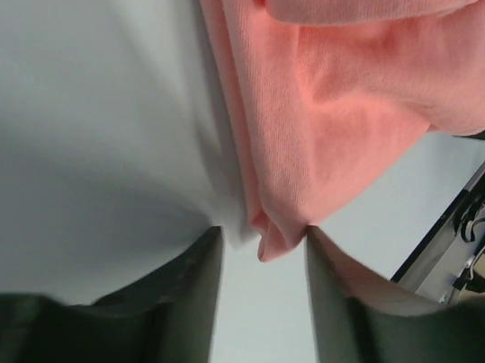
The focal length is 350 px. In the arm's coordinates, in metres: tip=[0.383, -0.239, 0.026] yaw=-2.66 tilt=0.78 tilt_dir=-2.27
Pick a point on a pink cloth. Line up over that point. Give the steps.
Pink cloth: pixel (340, 66)
Going straight down, the gripper lands at: (260, 226)
Gap right in the picture ≈ 0.028 m
Gap up in the picture ≈ 0.064 m
Picture right, in the arm's axes = (cos(yaw), sin(yaw)) = (cos(-2.66), sin(-2.66)) = (-0.886, -0.463)
Picture up, in the arm's axes = (-sin(yaw), cos(yaw)) = (0.463, -0.886)
Move = gap right × picture right + gap up × picture up = 0.028 × (-0.886, -0.463) + 0.064 × (0.463, -0.886) = (0.005, -0.070) m
Goal = tip + move = (0.383, -0.239) + (0.005, -0.070) = (0.388, -0.309) m
Distance to move = √(0.005² + (-0.070)²) = 0.070 m
Lined up before moving (within 0.02 m)? 0.070 ≥ 0.02, so no
